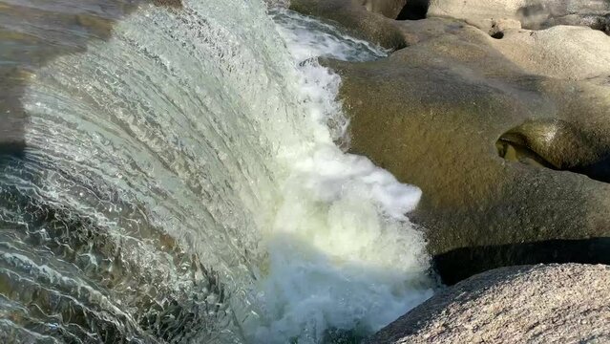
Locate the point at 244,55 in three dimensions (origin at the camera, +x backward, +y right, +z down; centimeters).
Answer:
(-649, -58, -112)

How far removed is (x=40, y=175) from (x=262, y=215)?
7.59ft

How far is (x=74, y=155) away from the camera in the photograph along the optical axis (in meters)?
4.14

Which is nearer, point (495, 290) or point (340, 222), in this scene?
point (495, 290)

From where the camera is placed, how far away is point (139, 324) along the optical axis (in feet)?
13.5

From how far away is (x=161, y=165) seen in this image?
4.82 metres

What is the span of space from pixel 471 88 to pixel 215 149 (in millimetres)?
2796

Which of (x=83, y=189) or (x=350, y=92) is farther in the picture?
(x=350, y=92)

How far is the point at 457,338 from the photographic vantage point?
3623 millimetres

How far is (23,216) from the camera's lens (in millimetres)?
3613

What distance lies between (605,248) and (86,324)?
157 inches

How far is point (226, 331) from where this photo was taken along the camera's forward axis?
15.8 feet

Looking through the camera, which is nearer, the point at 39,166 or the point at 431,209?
the point at 39,166

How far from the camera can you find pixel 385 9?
32.7 ft

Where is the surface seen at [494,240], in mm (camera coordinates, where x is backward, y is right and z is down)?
(-5691, 1596, 576)

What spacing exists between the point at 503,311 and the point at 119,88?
10.1 ft

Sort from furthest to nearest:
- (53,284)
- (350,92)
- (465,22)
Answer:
(465,22)
(350,92)
(53,284)

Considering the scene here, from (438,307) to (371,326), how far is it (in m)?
1.51

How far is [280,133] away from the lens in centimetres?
654

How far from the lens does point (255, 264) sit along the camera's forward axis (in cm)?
540

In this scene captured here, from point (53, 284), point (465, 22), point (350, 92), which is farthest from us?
point (465, 22)

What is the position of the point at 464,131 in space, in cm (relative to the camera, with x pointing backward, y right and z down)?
(-632, 149, -38)

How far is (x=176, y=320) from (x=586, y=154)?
176 inches
